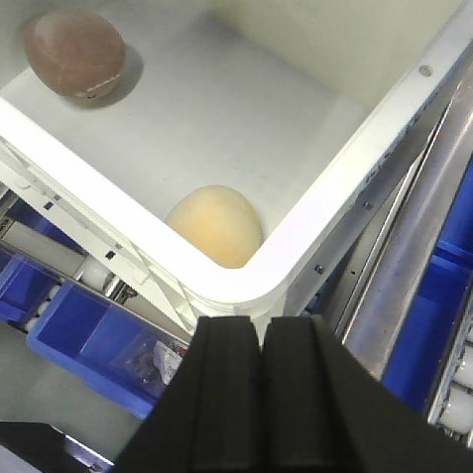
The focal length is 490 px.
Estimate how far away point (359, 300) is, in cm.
37.3
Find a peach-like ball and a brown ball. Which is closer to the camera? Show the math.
Peach-like ball: at (214, 224), depth: about 35.1 cm
Brown ball: at (75, 55), depth: about 41.3 cm
Comparison: 35.1 < 41.3
Closer: peach-like ball
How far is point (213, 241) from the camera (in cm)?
34.2
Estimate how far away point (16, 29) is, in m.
0.430
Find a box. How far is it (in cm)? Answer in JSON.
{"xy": [269, 269], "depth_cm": 18.5}
